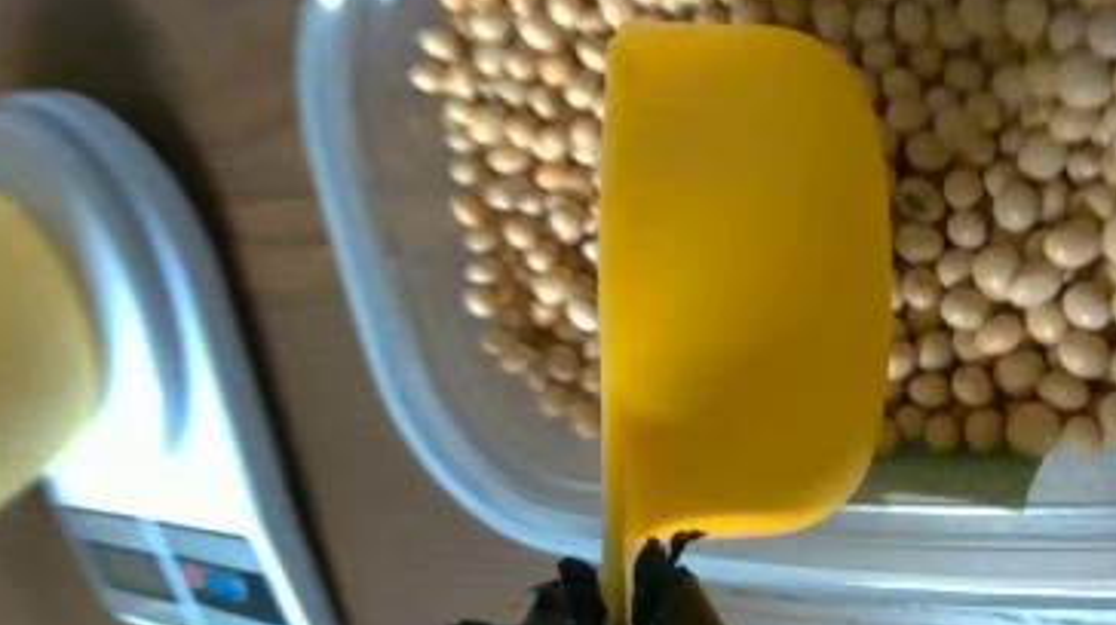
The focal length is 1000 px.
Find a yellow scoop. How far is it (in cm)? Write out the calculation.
Location: (746, 274)
Edge pixels: (740, 26), (750, 535)
Size in pixels = √((750 − 740)² + (535 − 26)²) = 509 px
Real size ≈ 5.8 cm
Depth = focal length × real size ÷ size in pixels = 1000 × 5.8 ÷ 509 = 11.4 cm
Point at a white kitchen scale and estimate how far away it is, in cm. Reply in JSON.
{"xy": [167, 476], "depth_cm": 35.5}
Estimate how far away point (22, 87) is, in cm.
38.2
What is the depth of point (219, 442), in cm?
32.8
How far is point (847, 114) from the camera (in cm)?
11.5
